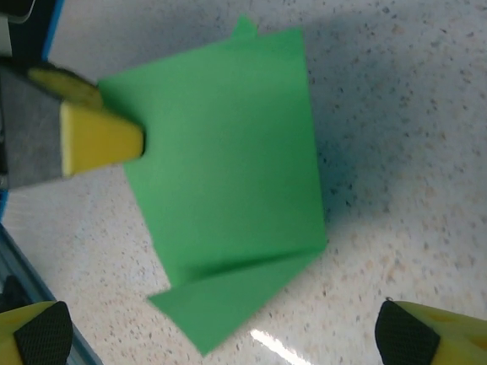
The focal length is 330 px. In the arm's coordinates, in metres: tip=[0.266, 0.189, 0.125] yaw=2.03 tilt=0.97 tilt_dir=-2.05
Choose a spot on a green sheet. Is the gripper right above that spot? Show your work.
Green sheet: at (225, 183)
Where the gripper would land: (365, 301)
Gap right in the image ≈ -0.034 m
Gap up in the image ≈ 0.057 m
Image right, in the arm's axes = (cos(yaw), sin(yaw)) = (cos(2.03), sin(2.03)) = (-0.443, 0.896)
Image up, in the arm's axes = (-sin(yaw), cos(yaw)) = (-0.896, -0.443)
Move = gap right × image right + gap up × image up = -0.034 × (-0.443, 0.896) + 0.057 × (-0.896, -0.443) = (-0.036, -0.056) m
New position = tip + move = (0.266, 0.189) + (-0.036, -0.056) = (0.230, 0.133) m
Length of the move = √((-0.036)² + (-0.056)²) = 0.067 m
Lined up (within 0.02 m)? 0.067 ≥ 0.02, so no
